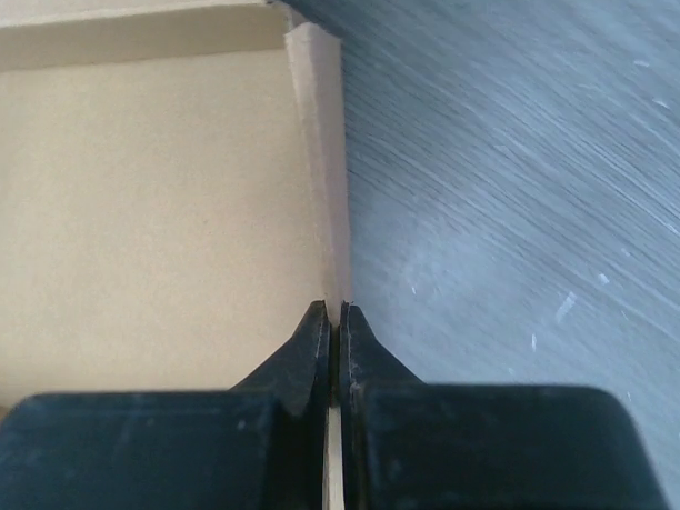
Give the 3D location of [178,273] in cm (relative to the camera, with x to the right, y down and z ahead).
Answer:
(-8.3, 1.0, 22.4)

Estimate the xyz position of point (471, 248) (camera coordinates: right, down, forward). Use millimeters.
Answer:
(69, -4, 228)

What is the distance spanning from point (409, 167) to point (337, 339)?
0.123 metres

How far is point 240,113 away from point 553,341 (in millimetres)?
206

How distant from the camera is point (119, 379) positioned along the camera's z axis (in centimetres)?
24.8

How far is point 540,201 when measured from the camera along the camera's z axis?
0.718 ft

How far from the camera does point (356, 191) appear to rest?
0.718ft

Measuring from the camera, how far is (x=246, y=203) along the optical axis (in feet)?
0.686

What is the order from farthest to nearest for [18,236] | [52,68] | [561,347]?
[561,347], [18,236], [52,68]

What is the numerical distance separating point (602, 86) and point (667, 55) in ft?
0.095

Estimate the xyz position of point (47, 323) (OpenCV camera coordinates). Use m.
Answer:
(-0.163, 0.038, 0.239)

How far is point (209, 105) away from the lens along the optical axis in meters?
0.194

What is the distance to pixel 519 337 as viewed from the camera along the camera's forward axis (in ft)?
0.803

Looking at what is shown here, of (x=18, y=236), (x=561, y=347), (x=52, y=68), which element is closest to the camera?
(x=52, y=68)

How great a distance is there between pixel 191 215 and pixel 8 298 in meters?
0.120

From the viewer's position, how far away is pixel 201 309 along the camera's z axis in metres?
0.230

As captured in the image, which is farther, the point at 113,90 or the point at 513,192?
the point at 513,192

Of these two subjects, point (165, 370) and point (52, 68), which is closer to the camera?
point (52, 68)

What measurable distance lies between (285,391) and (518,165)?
7.13 inches

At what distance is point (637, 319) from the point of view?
239 mm

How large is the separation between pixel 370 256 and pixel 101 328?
15.3cm

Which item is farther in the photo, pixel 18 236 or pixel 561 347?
pixel 561 347

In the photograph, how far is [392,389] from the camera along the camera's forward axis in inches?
1.35
